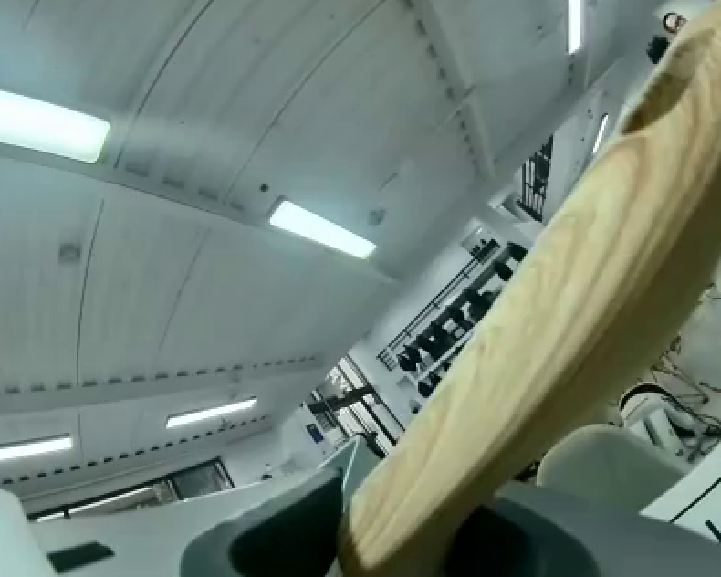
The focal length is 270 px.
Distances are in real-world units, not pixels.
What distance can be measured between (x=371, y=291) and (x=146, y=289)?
9.014 ft

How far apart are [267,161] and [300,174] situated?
0.948 feet

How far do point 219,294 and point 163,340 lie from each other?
66.8cm

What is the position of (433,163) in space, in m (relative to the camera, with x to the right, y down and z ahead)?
(0.742, -1.338, 2.789)

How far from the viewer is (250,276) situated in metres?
2.398

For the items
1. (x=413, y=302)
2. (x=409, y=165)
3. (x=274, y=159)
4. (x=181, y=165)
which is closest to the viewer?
(x=181, y=165)

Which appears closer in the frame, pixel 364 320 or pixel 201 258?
pixel 201 258

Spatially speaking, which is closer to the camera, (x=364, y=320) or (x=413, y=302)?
(x=364, y=320)

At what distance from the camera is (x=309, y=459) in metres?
4.264

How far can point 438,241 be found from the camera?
3.713 meters

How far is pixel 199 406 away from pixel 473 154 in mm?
4628

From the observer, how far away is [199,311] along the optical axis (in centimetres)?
226.2

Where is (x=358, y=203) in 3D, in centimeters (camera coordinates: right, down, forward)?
(-2.3, -80.5, 261.4)

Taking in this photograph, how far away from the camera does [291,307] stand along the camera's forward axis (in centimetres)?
306.9

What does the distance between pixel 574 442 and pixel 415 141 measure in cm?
259.7

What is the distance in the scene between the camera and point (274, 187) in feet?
6.466

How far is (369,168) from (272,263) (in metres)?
1.183

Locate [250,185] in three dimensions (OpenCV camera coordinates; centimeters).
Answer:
(-74.9, -71.7, 184.0)

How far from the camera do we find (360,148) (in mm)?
2164

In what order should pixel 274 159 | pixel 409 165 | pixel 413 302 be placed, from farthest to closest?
pixel 413 302
pixel 409 165
pixel 274 159

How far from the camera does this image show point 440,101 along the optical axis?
7.253ft

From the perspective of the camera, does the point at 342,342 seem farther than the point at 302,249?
Yes

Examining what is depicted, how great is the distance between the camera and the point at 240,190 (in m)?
1.816
